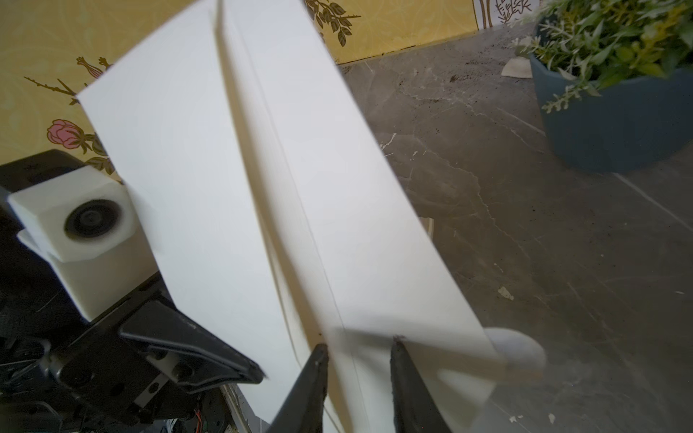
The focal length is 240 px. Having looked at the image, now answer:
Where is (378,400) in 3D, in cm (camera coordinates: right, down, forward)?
(1.0, 7.3, 10.4)

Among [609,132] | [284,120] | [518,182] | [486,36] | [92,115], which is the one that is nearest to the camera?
[284,120]

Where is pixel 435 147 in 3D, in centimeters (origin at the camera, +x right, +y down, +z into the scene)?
(12.8, -10.4, 38.4)

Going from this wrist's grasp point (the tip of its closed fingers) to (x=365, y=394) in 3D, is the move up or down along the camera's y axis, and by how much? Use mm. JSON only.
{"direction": "down", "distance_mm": 21}

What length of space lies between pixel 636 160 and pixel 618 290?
11.4 centimetres

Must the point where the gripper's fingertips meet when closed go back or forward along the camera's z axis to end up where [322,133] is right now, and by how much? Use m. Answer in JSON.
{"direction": "back", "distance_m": 0.032}

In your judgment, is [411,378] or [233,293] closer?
[411,378]

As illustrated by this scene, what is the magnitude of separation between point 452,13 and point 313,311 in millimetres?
594

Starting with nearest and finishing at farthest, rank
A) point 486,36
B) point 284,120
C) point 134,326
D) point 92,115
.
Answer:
point 284,120 → point 92,115 → point 134,326 → point 486,36

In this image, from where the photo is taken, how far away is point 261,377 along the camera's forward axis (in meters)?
0.127

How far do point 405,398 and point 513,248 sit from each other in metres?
0.253

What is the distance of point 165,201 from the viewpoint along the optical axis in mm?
105

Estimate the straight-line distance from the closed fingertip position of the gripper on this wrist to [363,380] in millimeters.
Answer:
17

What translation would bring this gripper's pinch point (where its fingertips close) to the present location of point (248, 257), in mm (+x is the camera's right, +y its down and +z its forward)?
(-43, -36, 2)

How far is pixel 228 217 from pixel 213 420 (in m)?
0.429

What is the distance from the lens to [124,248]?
129 mm

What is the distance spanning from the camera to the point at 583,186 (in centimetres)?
25.6

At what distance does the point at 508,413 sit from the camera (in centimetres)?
21.1

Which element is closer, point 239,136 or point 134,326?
point 239,136

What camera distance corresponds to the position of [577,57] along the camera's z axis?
18.1 cm

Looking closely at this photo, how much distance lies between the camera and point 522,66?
365 mm

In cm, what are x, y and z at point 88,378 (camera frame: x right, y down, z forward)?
(-13.3, 7.4, 12.1)

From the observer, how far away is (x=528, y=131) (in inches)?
12.37

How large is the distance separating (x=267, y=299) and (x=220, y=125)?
6.6cm

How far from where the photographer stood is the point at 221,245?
102mm

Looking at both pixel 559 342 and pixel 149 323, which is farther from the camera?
pixel 559 342

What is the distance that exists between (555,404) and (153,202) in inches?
12.12
